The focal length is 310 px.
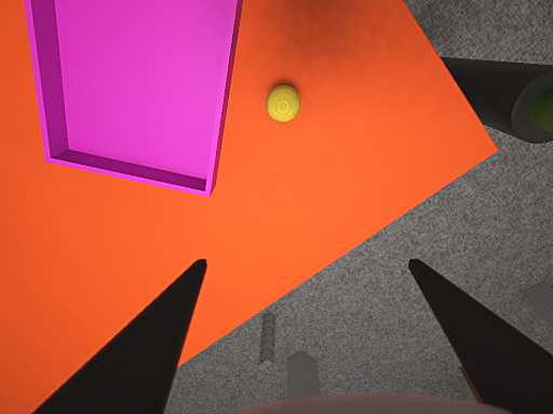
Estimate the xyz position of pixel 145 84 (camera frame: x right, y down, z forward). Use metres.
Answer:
(-0.165, -0.154, 0.384)

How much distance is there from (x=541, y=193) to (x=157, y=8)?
5.473 feet

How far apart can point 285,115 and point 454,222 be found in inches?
54.12

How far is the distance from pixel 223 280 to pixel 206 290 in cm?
3.9

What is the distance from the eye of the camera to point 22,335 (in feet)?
2.030

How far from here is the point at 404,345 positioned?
6.070ft

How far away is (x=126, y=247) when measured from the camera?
507 mm

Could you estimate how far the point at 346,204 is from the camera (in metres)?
0.457

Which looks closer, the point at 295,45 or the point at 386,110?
the point at 295,45

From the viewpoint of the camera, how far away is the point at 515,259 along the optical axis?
1531 mm

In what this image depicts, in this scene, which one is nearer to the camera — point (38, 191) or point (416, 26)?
point (416, 26)

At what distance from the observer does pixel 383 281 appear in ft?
5.330

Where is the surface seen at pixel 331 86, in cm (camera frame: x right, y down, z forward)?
(6.8, -15.0, 38.1)

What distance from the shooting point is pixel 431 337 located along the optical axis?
1812 millimetres

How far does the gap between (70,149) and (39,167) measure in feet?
0.212

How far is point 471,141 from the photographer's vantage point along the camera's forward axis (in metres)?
0.408

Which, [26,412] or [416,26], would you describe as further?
[26,412]
